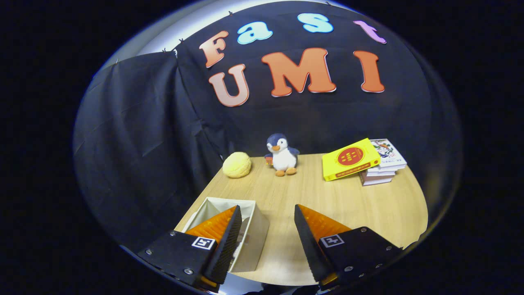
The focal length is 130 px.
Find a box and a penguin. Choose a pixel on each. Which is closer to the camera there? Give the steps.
Box: at (250, 233), depth ~ 26.8 cm
Penguin: at (281, 155), depth ~ 63.2 cm
Compare the depths: 26.8 < 63.2
Closer: box
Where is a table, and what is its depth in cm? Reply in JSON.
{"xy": [368, 205], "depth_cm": 35.0}
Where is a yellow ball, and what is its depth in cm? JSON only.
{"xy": [237, 165], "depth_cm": 67.3}
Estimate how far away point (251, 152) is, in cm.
102.1
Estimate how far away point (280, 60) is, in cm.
56.1
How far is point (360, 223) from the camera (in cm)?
30.3
